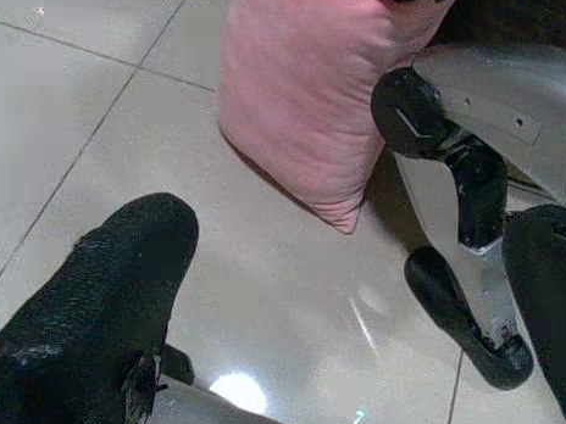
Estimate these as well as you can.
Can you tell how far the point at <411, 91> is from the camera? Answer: ~41.8 cm
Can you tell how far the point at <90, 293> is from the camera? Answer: ~6.7 cm
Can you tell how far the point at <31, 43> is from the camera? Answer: ~80.8 cm
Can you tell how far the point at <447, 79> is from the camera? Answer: ~39.2 cm
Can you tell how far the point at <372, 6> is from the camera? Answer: ~41.4 cm
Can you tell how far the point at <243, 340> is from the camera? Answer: ~65.3 cm
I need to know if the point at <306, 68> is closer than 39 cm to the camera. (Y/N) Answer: N
